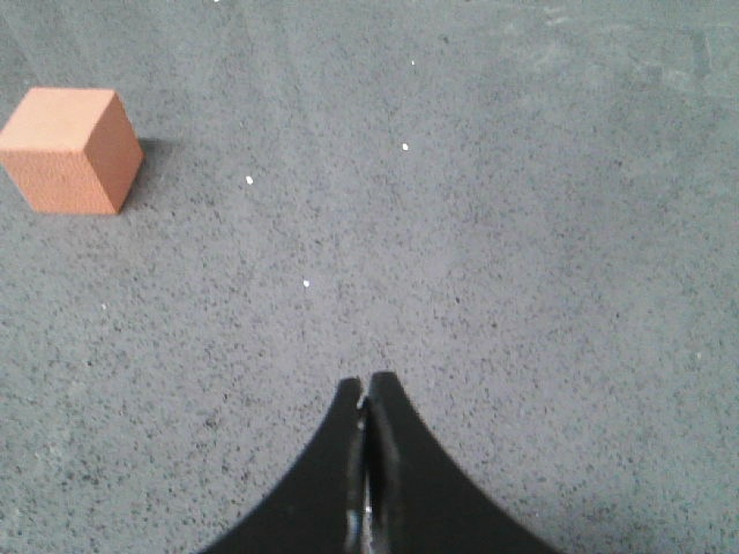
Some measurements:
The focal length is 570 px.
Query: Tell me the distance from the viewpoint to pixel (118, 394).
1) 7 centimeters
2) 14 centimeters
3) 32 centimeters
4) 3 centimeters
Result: 3)
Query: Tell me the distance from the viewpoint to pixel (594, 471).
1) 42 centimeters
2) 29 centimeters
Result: 2)
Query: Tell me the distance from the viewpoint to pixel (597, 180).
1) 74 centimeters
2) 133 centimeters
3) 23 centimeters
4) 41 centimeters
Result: 4)
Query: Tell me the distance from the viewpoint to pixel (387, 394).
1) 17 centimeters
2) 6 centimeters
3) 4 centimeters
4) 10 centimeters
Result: 4)
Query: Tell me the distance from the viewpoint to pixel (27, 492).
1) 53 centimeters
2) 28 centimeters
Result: 2)
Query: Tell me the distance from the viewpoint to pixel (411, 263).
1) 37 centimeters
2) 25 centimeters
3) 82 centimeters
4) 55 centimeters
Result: 1)
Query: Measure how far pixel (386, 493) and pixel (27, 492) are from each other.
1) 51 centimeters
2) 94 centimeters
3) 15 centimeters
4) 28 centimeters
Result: 4)
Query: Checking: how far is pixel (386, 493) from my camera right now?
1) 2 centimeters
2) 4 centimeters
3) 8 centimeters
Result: 3)
